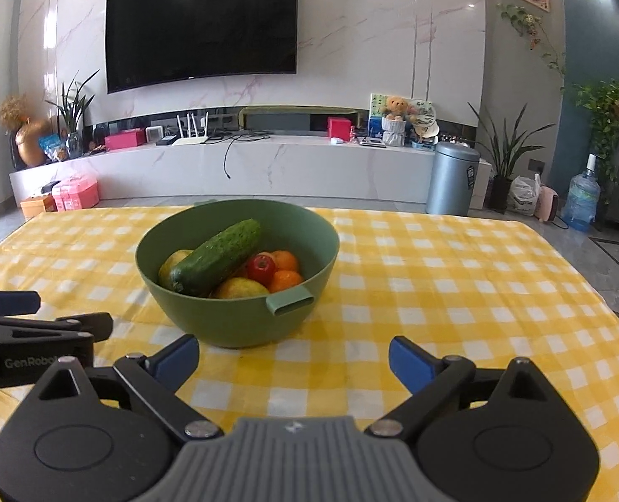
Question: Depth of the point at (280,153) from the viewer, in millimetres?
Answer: 1623 mm

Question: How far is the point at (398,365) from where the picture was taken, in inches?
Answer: 4.8 in

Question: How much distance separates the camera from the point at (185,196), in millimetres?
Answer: 1700 mm

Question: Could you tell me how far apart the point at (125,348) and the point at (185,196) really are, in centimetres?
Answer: 159.3 cm

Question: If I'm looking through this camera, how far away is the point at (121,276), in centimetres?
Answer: 36.0 cm

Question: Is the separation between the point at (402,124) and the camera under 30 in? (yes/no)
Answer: no

